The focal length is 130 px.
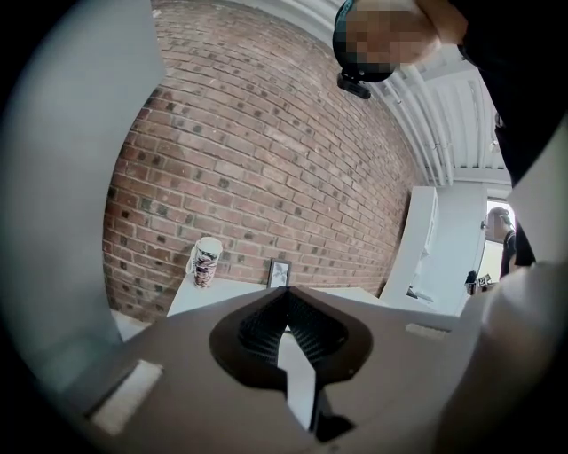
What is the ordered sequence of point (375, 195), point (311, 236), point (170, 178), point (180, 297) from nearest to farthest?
point (180, 297)
point (170, 178)
point (311, 236)
point (375, 195)

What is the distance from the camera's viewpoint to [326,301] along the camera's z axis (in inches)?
3.15

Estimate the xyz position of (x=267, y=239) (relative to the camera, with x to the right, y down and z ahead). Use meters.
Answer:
(-0.080, 0.068, 0.600)

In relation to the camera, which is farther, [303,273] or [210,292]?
[303,273]

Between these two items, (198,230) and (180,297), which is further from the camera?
(198,230)

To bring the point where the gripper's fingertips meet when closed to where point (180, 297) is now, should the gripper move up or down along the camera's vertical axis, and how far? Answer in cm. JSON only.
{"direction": "down", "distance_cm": 17.4}

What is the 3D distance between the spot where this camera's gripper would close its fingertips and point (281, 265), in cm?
54.2

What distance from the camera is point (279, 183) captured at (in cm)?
57.5

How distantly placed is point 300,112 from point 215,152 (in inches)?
17.88

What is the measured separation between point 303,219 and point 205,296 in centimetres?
52.9

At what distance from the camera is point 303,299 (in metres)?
0.086

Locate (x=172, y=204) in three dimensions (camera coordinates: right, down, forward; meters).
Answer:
(-0.422, -0.077, 0.416)

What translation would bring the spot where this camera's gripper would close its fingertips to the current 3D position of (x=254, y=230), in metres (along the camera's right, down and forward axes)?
(-0.141, -0.027, 0.457)

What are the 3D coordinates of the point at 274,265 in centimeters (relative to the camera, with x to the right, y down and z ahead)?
(-5.0, 19.1, 61.4)

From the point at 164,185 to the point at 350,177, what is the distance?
923mm

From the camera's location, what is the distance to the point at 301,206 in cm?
64.2

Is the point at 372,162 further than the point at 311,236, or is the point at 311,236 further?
the point at 372,162

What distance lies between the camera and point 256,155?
51.4cm

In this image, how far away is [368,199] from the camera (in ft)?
2.819

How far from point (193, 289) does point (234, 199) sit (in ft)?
1.210

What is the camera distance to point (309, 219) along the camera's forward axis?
2.212ft

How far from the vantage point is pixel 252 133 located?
487 millimetres

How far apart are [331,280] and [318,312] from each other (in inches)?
34.53

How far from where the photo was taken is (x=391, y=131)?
91.5cm

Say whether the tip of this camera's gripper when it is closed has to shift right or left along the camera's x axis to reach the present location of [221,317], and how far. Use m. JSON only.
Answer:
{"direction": "left", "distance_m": 0.043}

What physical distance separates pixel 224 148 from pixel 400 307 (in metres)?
1.815

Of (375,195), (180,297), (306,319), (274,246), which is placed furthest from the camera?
(375,195)
